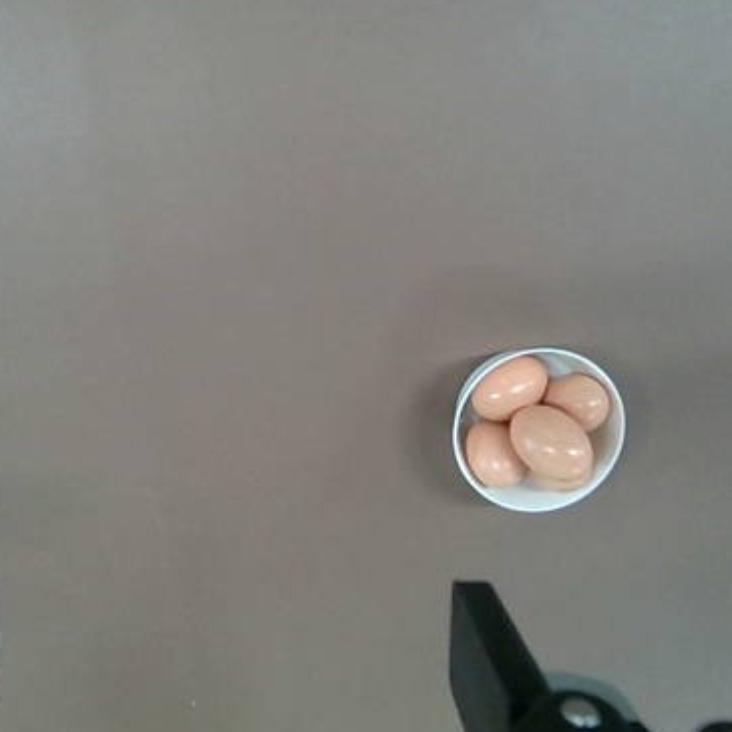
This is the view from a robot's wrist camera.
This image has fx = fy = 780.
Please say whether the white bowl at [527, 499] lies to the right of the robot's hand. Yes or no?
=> yes
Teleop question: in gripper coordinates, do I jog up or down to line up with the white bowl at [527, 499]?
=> down
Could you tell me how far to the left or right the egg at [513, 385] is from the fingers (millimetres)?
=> 170 right
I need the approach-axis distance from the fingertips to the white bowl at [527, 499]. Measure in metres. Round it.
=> 0.36
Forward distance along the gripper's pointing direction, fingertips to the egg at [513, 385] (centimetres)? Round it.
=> 36
